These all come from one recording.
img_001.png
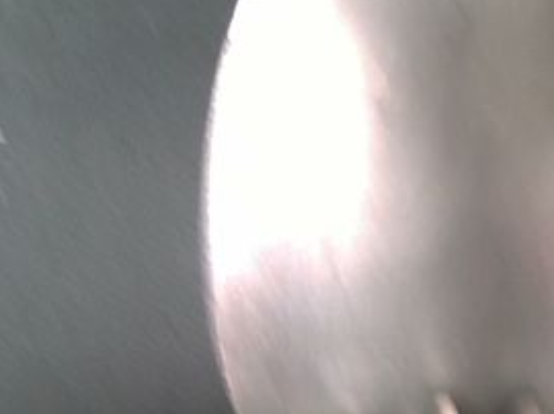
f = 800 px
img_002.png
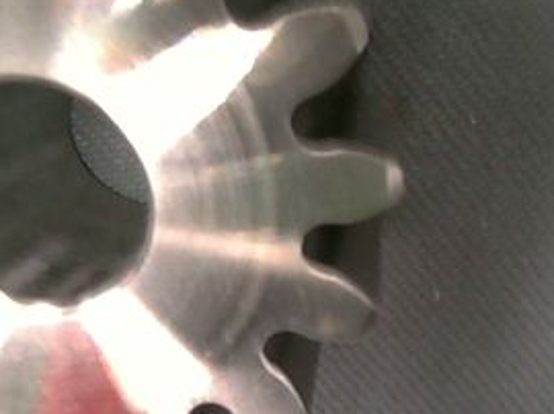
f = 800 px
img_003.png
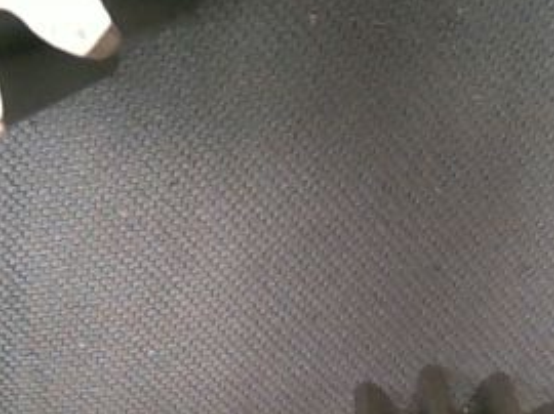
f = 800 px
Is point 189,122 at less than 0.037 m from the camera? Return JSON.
{"estimate": false}

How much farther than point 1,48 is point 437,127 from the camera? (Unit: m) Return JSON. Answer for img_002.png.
{"estimate_m": 0.022}

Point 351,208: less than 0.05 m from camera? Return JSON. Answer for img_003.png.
{"estimate": false}

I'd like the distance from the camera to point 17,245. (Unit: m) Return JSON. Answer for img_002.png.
{"estimate_m": 0.069}

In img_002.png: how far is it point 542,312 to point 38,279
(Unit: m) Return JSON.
{"estimate_m": 0.053}

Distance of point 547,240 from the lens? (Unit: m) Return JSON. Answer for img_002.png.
{"estimate_m": 0.084}

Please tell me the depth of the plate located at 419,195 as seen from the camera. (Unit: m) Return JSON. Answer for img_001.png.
{"estimate_m": 0.087}

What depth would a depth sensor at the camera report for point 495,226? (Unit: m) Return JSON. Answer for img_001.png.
{"estimate_m": 0.088}

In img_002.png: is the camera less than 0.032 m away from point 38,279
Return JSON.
{"estimate": false}

